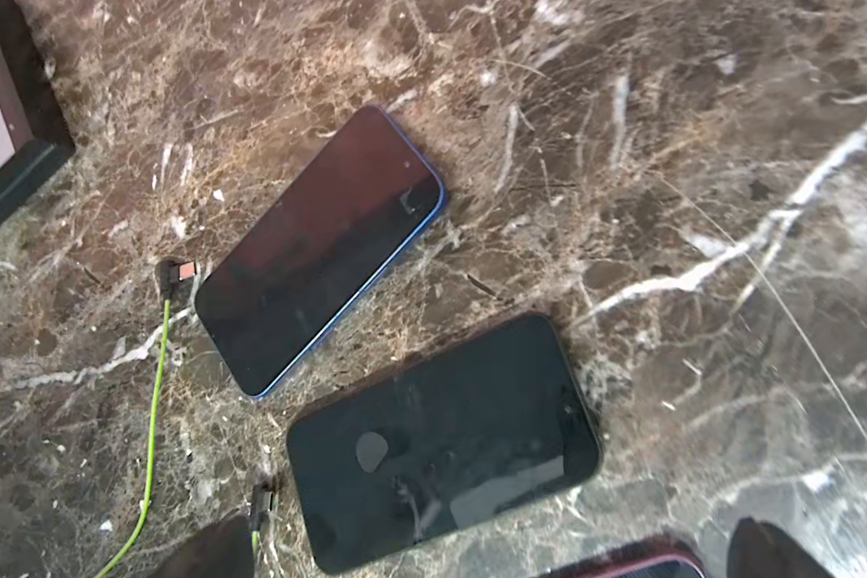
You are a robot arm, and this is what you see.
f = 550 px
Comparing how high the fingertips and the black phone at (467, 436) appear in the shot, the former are lower.
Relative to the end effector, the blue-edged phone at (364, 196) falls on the left.
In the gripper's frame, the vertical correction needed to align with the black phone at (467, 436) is 9 centimetres down.
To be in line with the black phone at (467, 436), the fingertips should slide 1 centimetre left.
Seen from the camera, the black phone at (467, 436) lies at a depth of 24 centimetres.
